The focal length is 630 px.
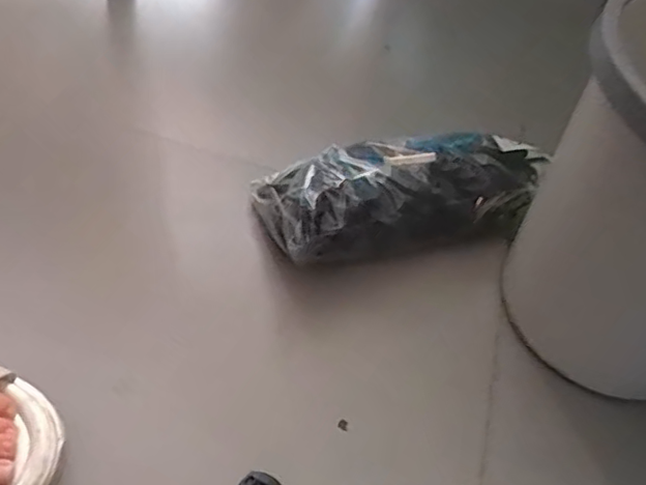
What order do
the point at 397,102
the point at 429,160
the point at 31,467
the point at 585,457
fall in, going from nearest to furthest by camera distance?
the point at 31,467 → the point at 585,457 → the point at 429,160 → the point at 397,102

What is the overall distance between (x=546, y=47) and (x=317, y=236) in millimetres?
533

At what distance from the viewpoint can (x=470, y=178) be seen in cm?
50.9

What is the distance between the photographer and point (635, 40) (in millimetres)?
480

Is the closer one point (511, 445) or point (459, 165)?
point (511, 445)

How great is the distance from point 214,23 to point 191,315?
105.0 centimetres

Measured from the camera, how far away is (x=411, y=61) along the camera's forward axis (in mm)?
1151

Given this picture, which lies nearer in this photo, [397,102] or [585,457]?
[585,457]

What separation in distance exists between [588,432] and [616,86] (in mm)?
244

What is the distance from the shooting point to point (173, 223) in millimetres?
546

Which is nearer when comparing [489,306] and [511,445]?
[511,445]

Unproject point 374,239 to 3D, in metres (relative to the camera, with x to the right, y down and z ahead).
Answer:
(0.040, -0.002, 0.489)

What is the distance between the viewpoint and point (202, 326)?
46.7cm

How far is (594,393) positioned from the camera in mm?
458

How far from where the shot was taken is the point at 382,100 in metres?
1.294

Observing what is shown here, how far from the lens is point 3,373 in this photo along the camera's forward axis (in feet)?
1.230

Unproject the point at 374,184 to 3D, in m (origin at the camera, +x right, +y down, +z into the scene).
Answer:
(0.039, -0.043, 0.476)

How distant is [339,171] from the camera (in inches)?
18.71

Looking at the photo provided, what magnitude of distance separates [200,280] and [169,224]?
0.071 m

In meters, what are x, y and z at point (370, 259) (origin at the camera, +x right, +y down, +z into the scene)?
(0.038, 0.014, 0.511)

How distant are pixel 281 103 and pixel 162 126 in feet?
3.078

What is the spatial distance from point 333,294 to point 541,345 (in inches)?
6.34

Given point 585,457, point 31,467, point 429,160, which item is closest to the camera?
point 31,467
